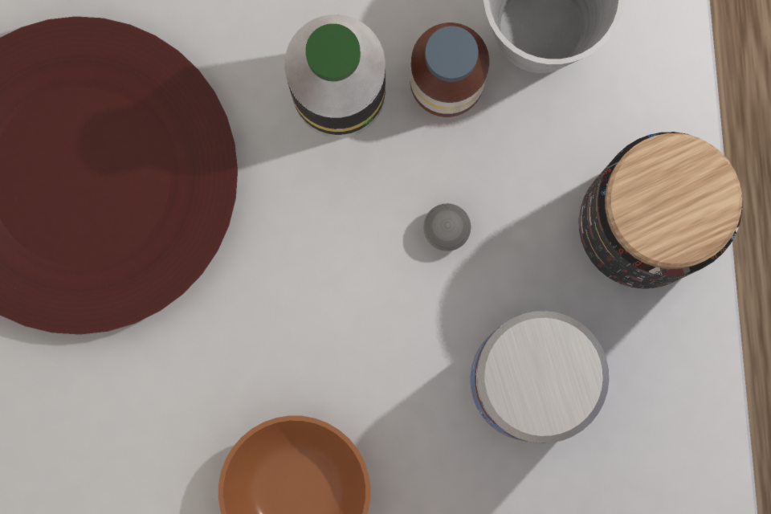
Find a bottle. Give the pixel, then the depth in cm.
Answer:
(448, 69), 121.3 cm

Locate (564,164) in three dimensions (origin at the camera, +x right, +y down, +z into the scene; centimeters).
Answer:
(11.0, -5.7, 131.2)

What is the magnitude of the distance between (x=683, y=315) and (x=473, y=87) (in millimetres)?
198

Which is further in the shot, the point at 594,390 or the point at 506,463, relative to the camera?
the point at 506,463

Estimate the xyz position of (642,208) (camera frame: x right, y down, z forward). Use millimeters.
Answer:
(140, -26, 1163)

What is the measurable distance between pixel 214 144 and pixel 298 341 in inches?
5.13

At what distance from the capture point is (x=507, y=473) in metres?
1.298

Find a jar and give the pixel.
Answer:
[660,210]

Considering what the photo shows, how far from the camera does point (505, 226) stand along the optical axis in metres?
1.309

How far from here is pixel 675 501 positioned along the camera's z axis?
1296 mm

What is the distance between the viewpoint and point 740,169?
2.149m

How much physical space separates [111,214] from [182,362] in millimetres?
100

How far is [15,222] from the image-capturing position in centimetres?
130.5

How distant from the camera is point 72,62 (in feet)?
4.287

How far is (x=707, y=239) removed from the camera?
1.162 m

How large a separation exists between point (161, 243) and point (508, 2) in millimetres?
259

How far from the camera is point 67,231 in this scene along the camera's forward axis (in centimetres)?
130.5

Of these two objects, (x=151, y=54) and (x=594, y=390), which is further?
(x=151, y=54)

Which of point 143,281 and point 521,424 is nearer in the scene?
point 521,424
